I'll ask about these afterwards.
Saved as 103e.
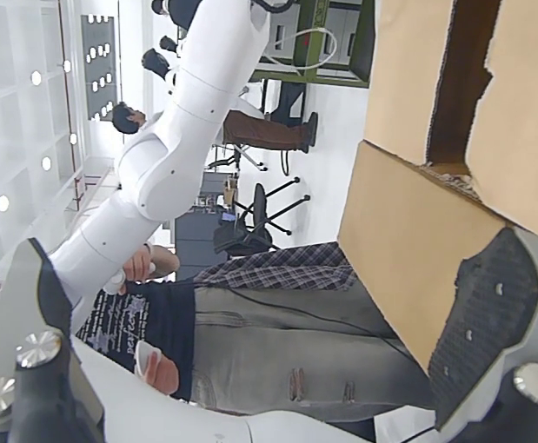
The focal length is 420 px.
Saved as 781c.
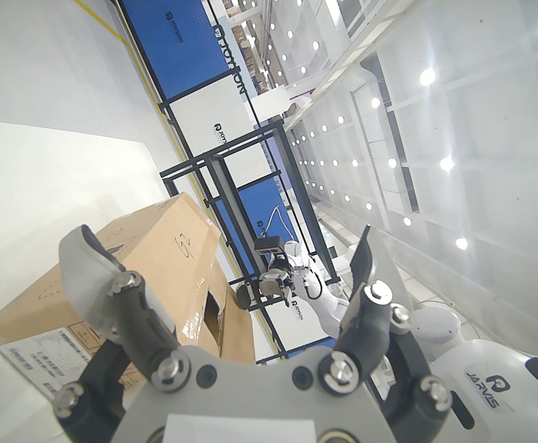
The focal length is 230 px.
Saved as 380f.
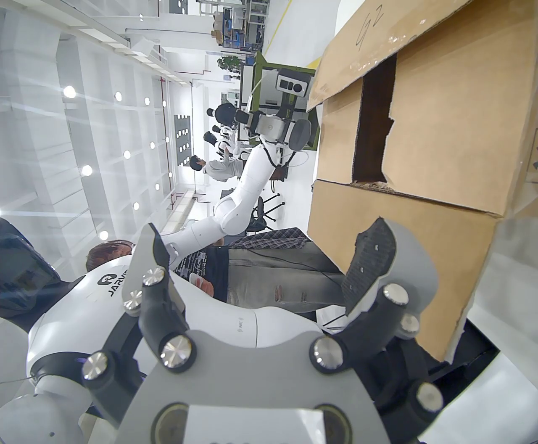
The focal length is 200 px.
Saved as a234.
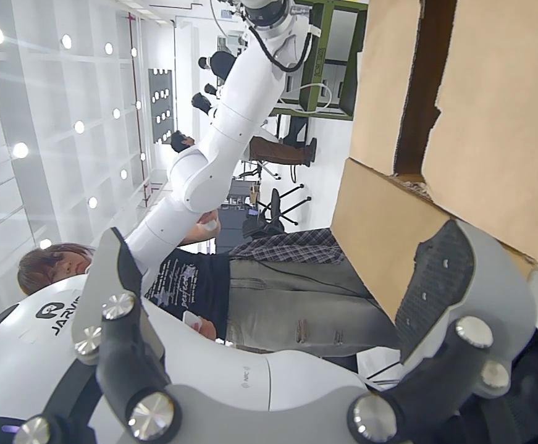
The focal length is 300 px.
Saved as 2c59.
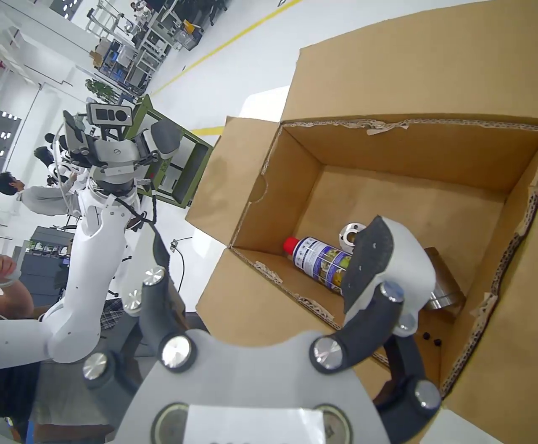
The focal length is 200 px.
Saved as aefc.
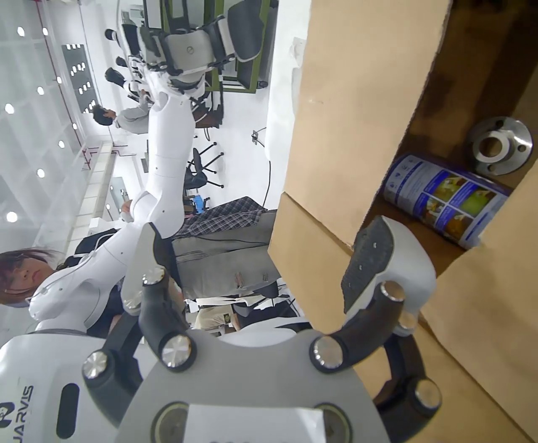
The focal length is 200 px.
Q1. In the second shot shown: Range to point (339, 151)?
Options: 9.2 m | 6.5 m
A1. 6.5 m

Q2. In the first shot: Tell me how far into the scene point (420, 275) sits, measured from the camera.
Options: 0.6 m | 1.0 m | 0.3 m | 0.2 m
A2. 0.3 m

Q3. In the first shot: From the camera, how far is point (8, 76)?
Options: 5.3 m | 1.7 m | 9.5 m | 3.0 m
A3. 5.3 m

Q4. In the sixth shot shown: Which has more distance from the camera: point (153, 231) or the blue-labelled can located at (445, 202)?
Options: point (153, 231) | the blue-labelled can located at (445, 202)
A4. the blue-labelled can located at (445, 202)

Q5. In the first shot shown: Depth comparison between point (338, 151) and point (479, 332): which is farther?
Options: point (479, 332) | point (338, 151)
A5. point (338, 151)

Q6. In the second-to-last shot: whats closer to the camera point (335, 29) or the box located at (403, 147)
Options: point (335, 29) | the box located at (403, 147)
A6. the box located at (403, 147)

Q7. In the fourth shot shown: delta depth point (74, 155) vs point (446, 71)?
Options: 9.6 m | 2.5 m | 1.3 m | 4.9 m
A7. 4.9 m

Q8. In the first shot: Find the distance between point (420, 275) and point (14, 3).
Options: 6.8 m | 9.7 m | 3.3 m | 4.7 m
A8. 6.8 m

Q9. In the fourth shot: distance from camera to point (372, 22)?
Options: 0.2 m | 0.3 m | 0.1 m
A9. 0.3 m

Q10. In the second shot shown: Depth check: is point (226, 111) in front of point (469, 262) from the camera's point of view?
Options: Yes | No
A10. Yes

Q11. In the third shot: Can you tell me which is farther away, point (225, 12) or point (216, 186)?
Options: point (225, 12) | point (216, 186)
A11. point (216, 186)

